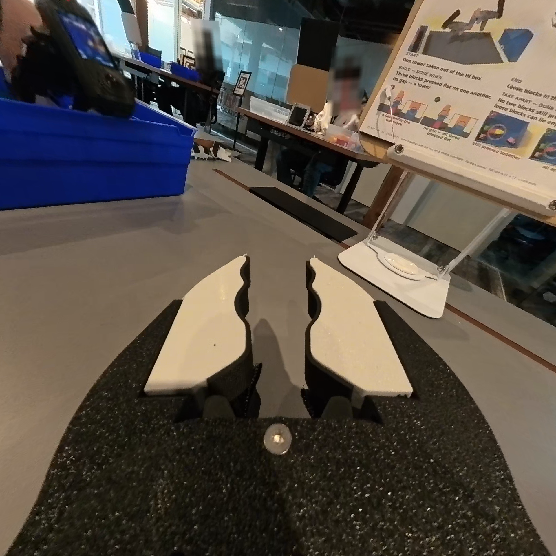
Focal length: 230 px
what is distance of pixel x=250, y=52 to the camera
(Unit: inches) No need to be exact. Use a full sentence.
Pixel x=250, y=52 appears at a camera distance of 164 inches.

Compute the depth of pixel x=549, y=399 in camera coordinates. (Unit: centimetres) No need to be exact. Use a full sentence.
Pixel x=549, y=399 appears at a camera distance of 25 centimetres.

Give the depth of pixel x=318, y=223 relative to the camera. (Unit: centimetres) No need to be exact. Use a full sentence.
Measured from the camera, pixel x=318, y=223 is 49 centimetres away.

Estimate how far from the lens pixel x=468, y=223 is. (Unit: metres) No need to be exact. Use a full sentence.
Looking through the camera, pixel x=468, y=223 is about 3.03 metres away.

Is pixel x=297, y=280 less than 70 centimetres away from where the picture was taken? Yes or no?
Yes

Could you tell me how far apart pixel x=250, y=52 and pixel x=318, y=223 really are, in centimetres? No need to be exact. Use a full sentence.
distance from pixel x=250, y=52 to pixel x=318, y=223 is roughly 541 centimetres

